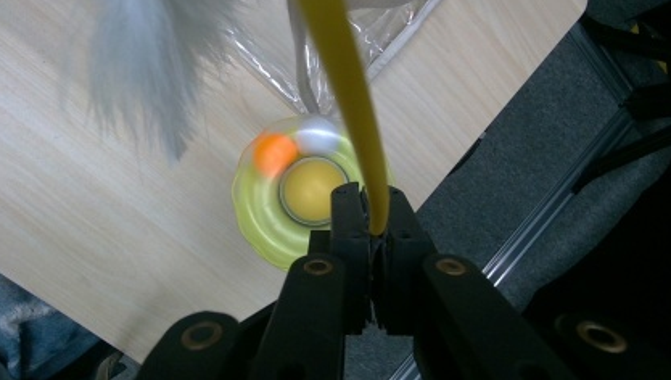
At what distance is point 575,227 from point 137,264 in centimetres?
133.7

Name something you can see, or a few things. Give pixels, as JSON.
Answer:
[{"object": "thin yellow stick", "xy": [348, 94]}]

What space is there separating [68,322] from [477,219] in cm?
105.5

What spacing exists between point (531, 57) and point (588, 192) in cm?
105.4

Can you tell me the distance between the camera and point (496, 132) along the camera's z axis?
1.104 m

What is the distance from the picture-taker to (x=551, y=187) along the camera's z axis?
1163 mm

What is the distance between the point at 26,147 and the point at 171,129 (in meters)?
0.113

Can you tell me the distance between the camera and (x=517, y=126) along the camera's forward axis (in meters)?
1.119

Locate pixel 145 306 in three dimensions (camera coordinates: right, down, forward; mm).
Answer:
(-173, 106, 316)

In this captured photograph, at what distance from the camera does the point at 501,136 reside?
110.9 cm

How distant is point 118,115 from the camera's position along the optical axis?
0.973ft

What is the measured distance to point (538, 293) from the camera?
1.167 m

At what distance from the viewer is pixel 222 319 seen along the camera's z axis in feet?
0.198

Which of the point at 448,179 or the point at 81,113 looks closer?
the point at 81,113

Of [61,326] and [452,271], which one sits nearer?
[452,271]

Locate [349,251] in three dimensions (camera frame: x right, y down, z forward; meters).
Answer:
(0.003, 0.015, 0.082)

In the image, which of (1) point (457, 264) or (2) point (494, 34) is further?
(2) point (494, 34)

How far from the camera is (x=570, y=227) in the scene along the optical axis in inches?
46.92
